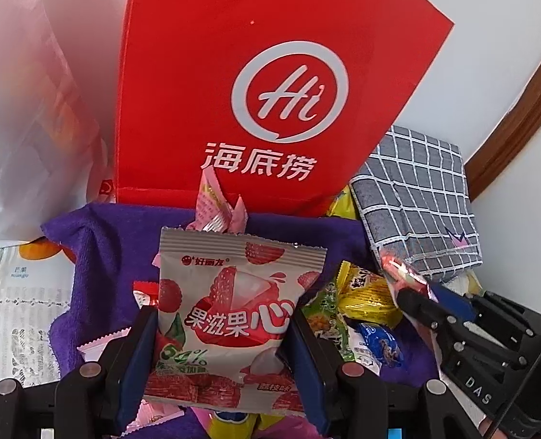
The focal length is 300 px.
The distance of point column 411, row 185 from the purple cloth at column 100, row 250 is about 40cm.
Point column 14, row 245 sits 18cm from the camera.
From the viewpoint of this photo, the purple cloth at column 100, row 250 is 20cm away.
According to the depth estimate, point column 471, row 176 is 57cm from the camera.
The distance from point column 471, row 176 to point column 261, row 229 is 57cm.
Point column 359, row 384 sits 7cm from the camera.
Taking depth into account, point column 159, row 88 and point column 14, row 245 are 18cm apart.
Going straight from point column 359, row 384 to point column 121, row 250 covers 21cm.
